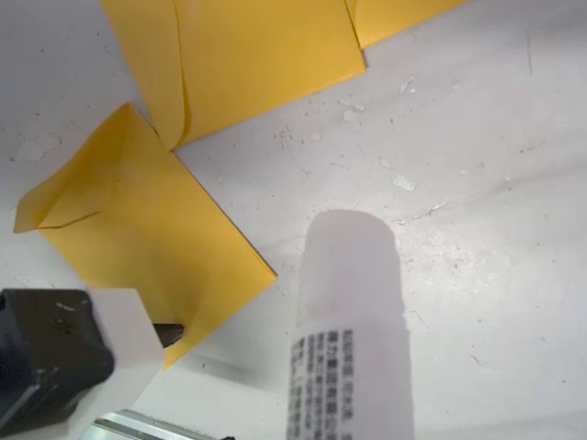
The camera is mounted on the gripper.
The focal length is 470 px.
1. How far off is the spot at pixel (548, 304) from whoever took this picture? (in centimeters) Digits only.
19.8
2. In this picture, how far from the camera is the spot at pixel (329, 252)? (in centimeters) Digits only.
10.1
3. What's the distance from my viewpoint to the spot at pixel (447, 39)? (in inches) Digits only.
7.0
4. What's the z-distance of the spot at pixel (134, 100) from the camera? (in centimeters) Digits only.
24.3
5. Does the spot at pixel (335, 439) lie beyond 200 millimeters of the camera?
No.
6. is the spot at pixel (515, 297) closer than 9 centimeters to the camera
No.
